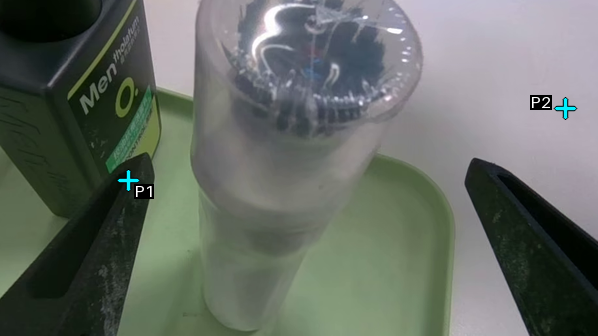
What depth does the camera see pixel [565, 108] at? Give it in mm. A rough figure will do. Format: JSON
{"answer_mm": 301}
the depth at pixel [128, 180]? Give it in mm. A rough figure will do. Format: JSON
{"answer_mm": 104}
